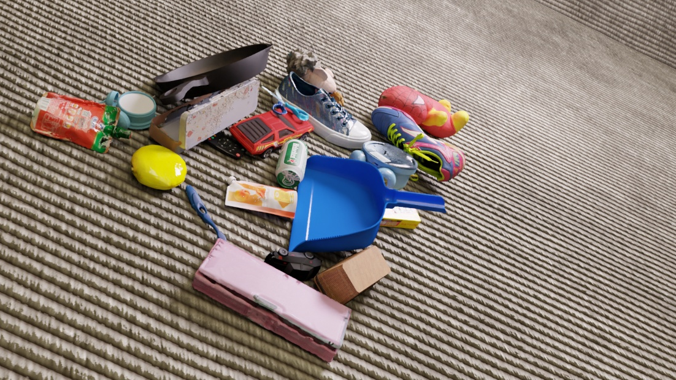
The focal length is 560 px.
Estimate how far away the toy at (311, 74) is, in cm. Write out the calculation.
Endpoints: (286, 60), (343, 95)
Physical span ≈ 15.0 cm
Span in pixels = sqrt((343 - 286)^2 + (95 - 60)^2) = 67 px
Distance from the camera = focal length * physical span / span in pixels = 560 * 15.0 / 67 = 125.4 cm
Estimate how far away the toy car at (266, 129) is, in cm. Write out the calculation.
Endpoints: (246, 150), (308, 121)
Physical span ≈ 13.5 cm
Span in pixels = sqrt((308 - 246)^2 + (150 - 121)^2) = 68 px
Distance from the camera = focal length * physical span / span in pixels = 560 * 13.5 / 68 = 111.2 cm
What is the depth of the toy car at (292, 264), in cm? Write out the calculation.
Endpoints: (271, 252), (316, 274)
Physical span ≈ 7.9 cm
Span in pixels = sqrt((316 - 271)^2 + (274 - 252)^2) = 50 px
Distance from the camera = focal length * physical span / span in pixels = 560 * 7.9 / 50 = 88.5 cm
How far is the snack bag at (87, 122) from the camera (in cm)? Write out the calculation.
Endpoints: (35, 107), (130, 137)
Physical span ≈ 16.7 cm
Span in pixels = sqrt((130 - 35)^2 + (137 - 107)^2) = 100 px
Distance from the camera = focal length * physical span / span in pixels = 560 * 16.7 / 100 = 93.5 cm
